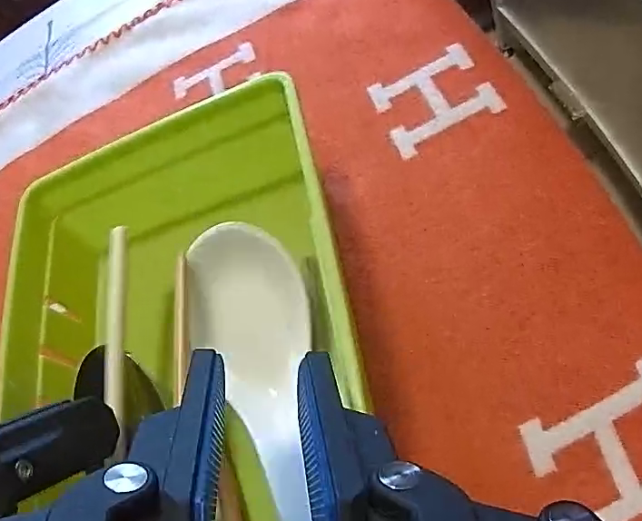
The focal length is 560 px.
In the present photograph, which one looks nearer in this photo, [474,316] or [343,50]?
[474,316]

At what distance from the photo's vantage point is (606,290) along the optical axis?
6.35 inches

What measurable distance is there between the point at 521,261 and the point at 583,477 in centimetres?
7.2

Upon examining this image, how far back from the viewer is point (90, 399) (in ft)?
0.477

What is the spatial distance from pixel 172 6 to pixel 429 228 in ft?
0.792

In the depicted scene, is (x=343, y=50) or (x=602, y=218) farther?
(x=343, y=50)

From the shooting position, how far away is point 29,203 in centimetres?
20.2

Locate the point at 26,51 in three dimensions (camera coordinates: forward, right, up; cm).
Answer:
(38.7, -23.7, 17.1)

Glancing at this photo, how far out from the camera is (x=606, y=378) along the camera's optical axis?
149 millimetres

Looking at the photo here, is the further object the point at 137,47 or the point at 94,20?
the point at 94,20

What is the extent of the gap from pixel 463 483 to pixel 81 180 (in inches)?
6.91

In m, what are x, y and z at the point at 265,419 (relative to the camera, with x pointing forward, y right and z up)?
(0.166, -0.016, -0.049)

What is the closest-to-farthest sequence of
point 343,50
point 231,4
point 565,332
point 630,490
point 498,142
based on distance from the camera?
point 630,490 < point 565,332 < point 498,142 < point 343,50 < point 231,4

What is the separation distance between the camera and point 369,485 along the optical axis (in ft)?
0.271

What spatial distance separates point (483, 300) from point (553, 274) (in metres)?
0.025

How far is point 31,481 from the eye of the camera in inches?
4.51

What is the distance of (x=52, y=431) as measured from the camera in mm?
129

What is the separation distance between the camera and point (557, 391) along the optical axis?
0.153m

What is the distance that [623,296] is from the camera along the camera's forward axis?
6.24 inches

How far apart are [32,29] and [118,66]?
0.179m

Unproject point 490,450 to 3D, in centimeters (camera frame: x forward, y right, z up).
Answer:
(15.2, 5.1, -5.5)

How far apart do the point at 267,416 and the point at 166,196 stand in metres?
0.100

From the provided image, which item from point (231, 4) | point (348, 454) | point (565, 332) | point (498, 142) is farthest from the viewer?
point (231, 4)
